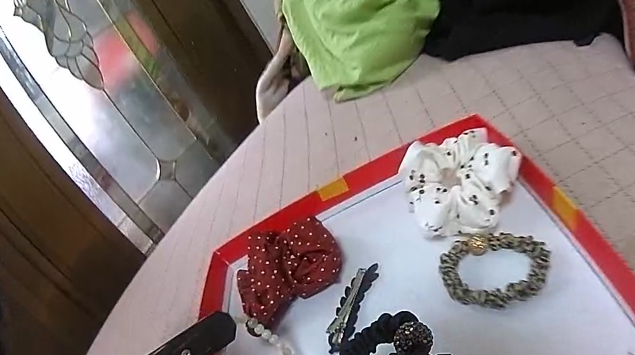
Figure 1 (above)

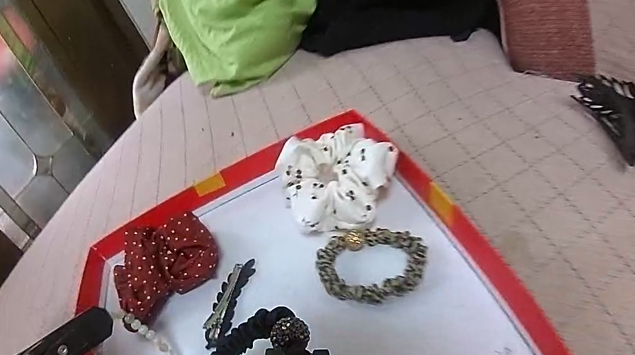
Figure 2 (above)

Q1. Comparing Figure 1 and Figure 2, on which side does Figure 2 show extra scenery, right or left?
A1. right

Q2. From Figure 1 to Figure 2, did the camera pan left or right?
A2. right

